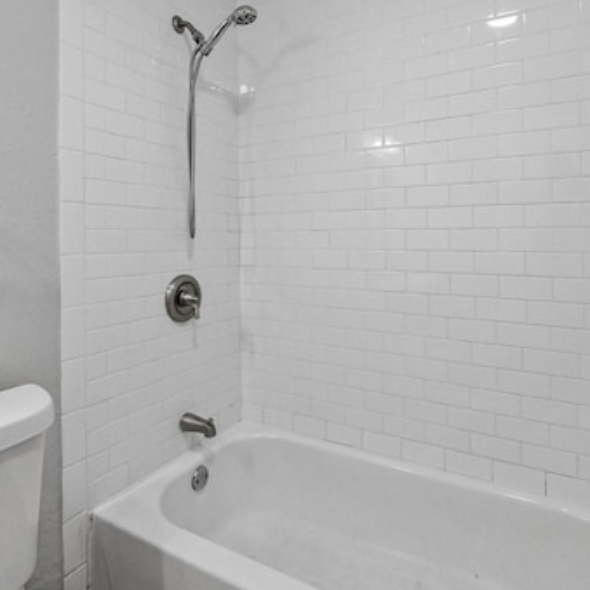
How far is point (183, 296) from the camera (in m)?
1.626
